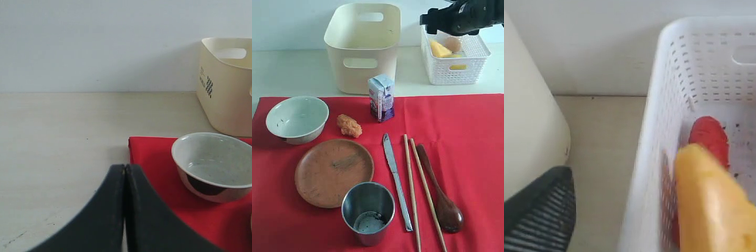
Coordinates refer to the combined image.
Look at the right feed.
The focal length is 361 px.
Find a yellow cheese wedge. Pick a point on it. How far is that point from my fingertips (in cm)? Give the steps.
Where the fingertips would meet: at (687, 193), depth ≈ 12.0 cm
Yellow cheese wedge: at (720, 216), depth ≈ 18.2 cm
Ahead = object depth − fingertip depth = 18.2 − 12.0 = 6.2 cm
Right of the fingertips ≈ 1.8 cm
Down from the fingertips ≈ 2.9 cm
Straight-line distance = √(ahead² + right² + down²) = √(6.2² + 1.8² + 2.9²) = 7.1 cm
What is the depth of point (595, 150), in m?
0.287
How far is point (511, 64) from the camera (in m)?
0.196
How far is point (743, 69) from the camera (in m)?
0.259
